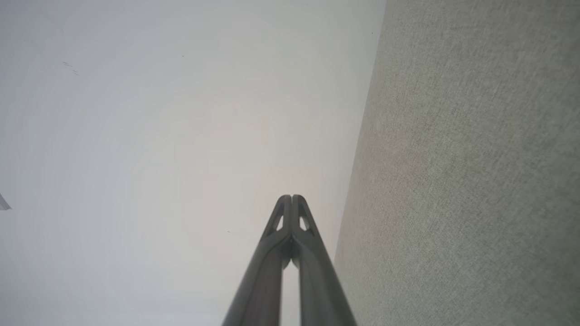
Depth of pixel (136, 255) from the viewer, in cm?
63.6 centimeters
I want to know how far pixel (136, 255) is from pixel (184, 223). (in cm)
18.3 centimeters
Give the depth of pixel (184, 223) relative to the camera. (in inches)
24.2 inches
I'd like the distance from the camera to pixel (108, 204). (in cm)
56.2 centimeters
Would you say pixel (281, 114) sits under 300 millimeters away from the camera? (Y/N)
N
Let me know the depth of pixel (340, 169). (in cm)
61.4 centimeters
